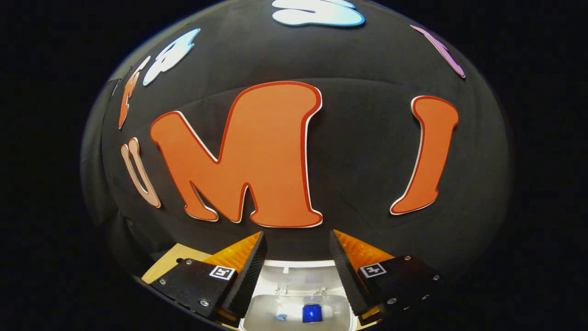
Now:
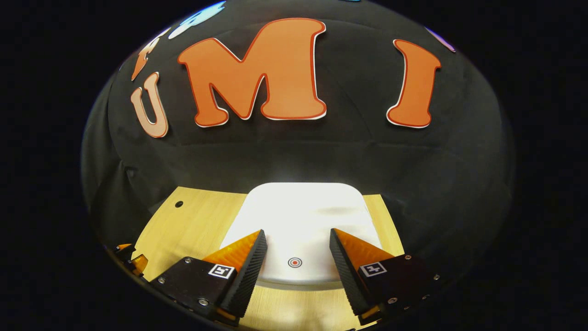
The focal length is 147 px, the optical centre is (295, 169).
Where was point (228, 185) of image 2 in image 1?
hidden
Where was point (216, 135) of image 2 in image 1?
[209, 225]
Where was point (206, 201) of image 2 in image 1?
hidden
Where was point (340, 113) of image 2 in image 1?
[338, 217]
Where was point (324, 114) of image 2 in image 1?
[320, 222]
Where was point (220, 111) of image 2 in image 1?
[208, 211]
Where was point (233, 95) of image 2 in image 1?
[217, 200]
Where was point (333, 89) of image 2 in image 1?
[331, 199]
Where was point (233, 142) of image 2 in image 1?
[227, 233]
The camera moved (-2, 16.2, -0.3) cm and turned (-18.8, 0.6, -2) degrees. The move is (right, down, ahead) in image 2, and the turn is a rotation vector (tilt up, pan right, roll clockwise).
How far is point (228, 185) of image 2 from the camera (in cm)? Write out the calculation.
Same point in image 1: hidden, so can't triangulate
Estimated depth ≈ 58.4 cm
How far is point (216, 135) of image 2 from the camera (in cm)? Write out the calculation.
Same point in image 1: (209, 225)
Lens distortion: too large to triangulate
Estimated depth ≈ 36.7 cm
